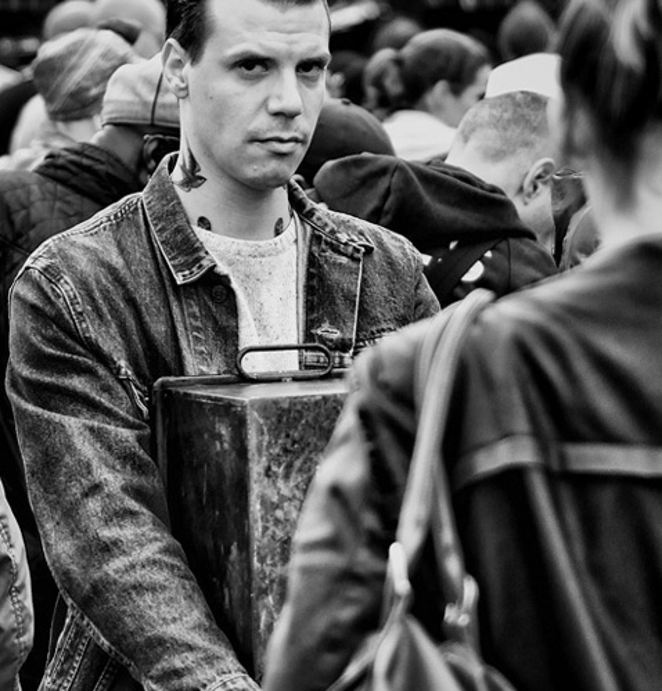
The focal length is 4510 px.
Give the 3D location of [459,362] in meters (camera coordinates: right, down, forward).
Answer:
(0.14, 0.02, 4.96)

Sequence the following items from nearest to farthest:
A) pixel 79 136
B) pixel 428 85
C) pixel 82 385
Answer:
pixel 82 385 → pixel 79 136 → pixel 428 85

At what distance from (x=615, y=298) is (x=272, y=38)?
283 centimetres

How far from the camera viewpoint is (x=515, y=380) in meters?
4.90

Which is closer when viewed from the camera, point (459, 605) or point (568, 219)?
point (459, 605)

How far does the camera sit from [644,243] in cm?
495

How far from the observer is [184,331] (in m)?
7.47

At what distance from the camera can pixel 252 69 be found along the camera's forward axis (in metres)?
7.66

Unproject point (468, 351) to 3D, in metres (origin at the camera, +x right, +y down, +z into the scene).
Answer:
(0.15, 0.01, 4.96)

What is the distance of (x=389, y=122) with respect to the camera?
1688 centimetres

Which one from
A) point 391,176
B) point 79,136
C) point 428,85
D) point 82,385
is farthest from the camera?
point 428,85

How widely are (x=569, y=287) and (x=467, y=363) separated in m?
0.14

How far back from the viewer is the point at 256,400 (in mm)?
6737

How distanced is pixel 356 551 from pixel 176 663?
6.05ft

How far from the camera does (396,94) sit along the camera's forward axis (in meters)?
18.9

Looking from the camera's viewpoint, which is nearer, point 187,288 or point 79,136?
point 187,288

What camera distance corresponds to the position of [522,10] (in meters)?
24.1

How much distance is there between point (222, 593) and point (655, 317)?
7.24ft

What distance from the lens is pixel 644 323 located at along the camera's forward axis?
193 inches

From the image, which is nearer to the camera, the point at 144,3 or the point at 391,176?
the point at 391,176

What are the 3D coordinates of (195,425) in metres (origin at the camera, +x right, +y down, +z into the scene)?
(-0.21, 0.12, 7.00)

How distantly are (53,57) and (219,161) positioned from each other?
231 inches

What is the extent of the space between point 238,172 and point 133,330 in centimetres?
37
